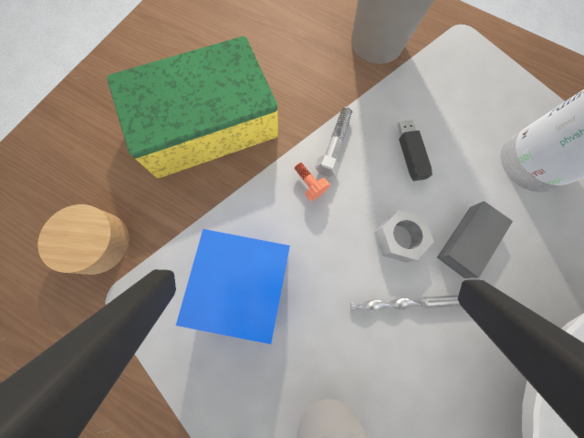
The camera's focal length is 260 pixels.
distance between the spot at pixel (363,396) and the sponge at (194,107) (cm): 22.3
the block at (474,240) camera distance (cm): 18.7
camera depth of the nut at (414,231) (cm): 19.5
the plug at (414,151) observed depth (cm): 20.9
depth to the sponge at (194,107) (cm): 17.9
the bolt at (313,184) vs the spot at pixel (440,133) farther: spot at pixel (440,133)
